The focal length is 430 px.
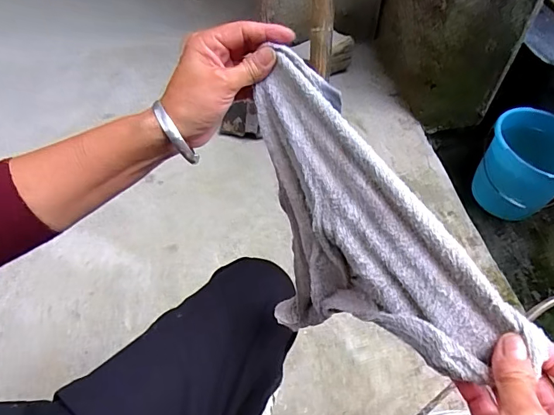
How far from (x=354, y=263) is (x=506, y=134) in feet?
4.04

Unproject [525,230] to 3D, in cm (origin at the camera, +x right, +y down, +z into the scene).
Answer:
(81.4, 7.4, 137.2)

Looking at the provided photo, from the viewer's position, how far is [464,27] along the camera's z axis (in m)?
1.13

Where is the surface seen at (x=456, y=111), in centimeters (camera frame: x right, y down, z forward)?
(59.7, -31.9, 140.5)

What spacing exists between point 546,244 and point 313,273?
4.217 feet

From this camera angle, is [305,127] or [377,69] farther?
[377,69]

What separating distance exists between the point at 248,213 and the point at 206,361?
664 millimetres

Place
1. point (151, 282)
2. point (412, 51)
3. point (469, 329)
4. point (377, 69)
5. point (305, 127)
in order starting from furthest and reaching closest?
1. point (377, 69)
2. point (412, 51)
3. point (151, 282)
4. point (305, 127)
5. point (469, 329)

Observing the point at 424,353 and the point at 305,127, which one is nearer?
the point at 424,353

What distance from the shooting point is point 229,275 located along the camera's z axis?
0.51 m

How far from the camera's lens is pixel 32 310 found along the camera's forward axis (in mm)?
916

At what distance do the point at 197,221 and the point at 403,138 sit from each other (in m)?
0.68

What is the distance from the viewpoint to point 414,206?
0.29 meters

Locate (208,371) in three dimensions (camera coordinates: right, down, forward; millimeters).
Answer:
(-68, 162, 425)

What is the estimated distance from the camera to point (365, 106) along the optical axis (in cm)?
138.7

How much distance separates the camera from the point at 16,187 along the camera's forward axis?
0.35 metres

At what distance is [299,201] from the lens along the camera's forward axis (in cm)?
36.2

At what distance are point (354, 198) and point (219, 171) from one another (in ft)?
3.04

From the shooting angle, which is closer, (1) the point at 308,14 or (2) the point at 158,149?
(2) the point at 158,149

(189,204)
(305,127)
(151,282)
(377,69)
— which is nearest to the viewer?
(305,127)

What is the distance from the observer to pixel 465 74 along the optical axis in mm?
1273

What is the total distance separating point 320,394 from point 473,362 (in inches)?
24.68

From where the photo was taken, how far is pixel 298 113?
0.34 metres
